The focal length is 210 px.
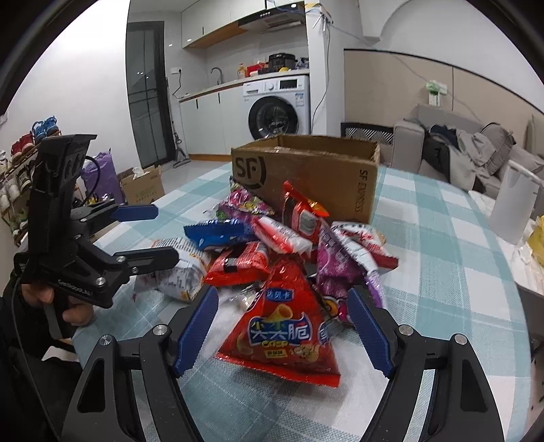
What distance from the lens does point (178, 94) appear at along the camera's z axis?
7.105 feet

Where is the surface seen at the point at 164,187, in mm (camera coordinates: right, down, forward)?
(-1242, -507, 1926)

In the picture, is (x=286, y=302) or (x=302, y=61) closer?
(x=286, y=302)

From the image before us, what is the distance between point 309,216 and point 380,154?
215.8cm

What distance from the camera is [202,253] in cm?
19.3

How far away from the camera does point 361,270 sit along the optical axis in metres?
0.14

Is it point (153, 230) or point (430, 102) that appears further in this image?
point (430, 102)

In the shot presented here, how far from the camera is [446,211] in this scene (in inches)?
12.78

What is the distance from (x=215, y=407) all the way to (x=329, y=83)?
1929 mm

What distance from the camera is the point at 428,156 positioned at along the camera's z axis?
1020 millimetres

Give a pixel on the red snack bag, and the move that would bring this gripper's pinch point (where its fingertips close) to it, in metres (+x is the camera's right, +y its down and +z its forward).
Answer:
(282, 323), offset (-0.001, 0.011, -0.023)

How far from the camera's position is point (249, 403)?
115 mm

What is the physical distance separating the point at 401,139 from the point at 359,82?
3.715ft

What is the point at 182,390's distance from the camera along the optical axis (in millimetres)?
118

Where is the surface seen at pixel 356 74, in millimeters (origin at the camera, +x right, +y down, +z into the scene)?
(781, -1670, 1587)

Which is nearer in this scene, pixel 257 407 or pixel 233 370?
pixel 257 407

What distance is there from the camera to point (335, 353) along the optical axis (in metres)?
0.15

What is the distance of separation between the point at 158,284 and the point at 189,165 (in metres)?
2.81
